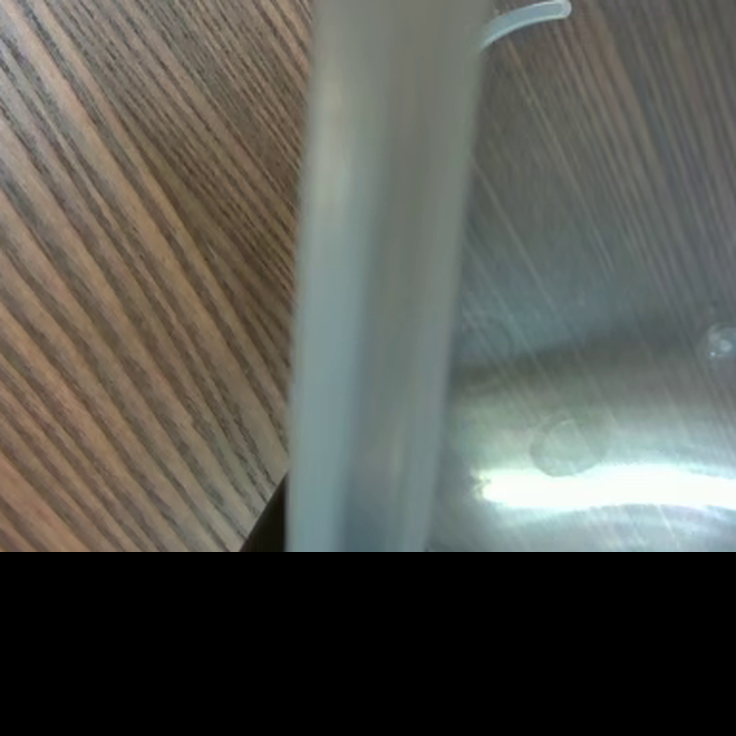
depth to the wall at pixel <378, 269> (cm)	13.4
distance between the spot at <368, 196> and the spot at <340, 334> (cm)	3.2
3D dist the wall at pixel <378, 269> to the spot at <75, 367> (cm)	7.1
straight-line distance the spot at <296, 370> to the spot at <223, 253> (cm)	3.3
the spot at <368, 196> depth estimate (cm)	12.7
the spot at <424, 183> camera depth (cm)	12.7
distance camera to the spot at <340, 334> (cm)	13.9
